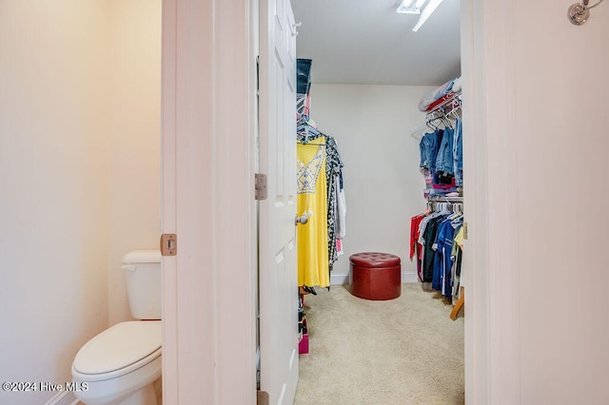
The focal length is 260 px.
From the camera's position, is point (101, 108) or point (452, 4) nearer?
point (101, 108)

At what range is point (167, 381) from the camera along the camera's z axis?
27.9 inches

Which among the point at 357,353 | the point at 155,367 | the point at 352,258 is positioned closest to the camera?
the point at 155,367

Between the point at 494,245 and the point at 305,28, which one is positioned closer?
the point at 494,245

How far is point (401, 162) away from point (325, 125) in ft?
3.47

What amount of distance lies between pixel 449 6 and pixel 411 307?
2516 mm

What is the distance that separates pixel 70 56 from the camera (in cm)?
129

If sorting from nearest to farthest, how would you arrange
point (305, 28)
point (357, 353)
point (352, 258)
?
point (357, 353) → point (305, 28) → point (352, 258)

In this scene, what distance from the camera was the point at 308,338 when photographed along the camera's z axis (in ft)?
6.18

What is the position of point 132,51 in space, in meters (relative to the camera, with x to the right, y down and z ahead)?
(-1.05, -0.92, 1.55)

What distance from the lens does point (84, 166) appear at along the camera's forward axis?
1369 mm

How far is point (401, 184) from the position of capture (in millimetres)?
3238

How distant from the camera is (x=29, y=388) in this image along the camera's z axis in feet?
3.48

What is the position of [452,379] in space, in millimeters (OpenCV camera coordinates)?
(836, 1002, 1440)

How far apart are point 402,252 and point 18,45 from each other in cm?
350

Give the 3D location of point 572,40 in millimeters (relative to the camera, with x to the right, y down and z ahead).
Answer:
(857, -519, 816)

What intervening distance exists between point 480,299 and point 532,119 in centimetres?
61

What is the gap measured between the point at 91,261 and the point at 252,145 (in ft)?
4.26

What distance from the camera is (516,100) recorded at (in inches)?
32.6

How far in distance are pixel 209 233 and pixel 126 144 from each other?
4.06 ft

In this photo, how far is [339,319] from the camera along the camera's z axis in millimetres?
2203

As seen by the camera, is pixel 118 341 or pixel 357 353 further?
pixel 357 353

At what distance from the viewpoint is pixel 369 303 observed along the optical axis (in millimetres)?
2551
